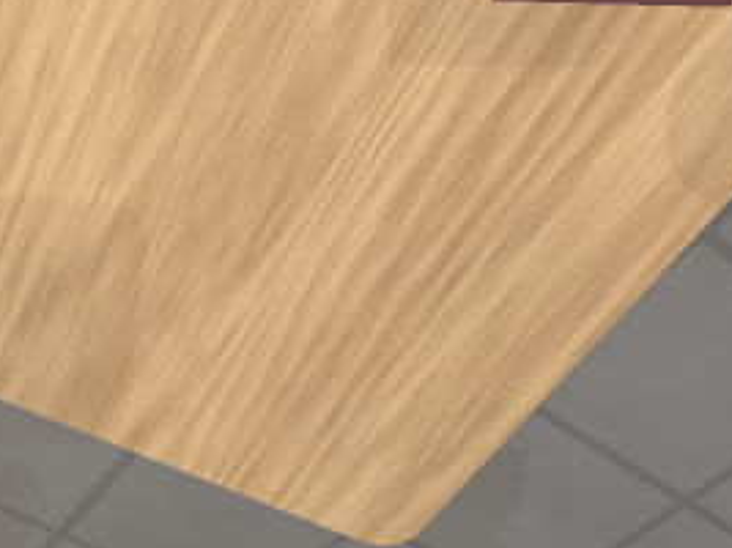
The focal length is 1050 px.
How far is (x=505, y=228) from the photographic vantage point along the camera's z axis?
0.20 metres

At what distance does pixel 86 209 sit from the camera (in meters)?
0.21

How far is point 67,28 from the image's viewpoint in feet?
0.60

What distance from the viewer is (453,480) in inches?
9.54

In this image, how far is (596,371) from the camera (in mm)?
220

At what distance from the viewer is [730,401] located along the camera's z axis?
0.22 m

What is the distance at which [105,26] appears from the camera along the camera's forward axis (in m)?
0.18

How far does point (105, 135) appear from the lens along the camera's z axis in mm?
196

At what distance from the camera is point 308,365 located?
225mm
